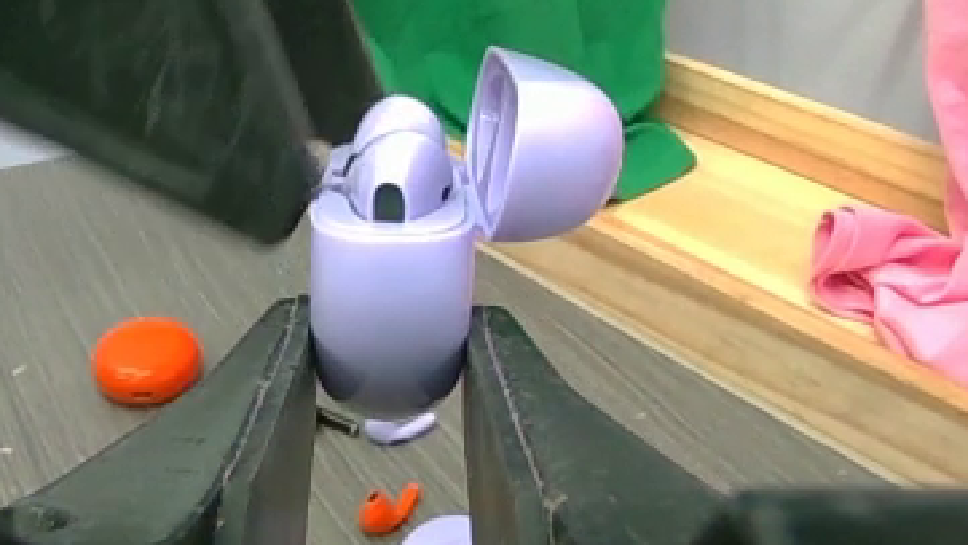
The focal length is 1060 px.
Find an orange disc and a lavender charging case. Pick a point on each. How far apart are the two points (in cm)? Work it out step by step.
Orange disc: pixel (146, 361), depth ≈ 47.5 cm
Lavender charging case: pixel (403, 213), depth ≈ 12.5 cm
Gap across the image ≈ 13.6 cm
Depth gap = 47.5 - 12.5 = 35.0 cm
Straight-line distance = √(gap across the image² + depth gap²) = √(13.6² + 35.0²) = 37.5 cm
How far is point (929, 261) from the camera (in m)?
0.552
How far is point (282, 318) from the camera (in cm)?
13.8
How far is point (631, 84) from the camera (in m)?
0.709
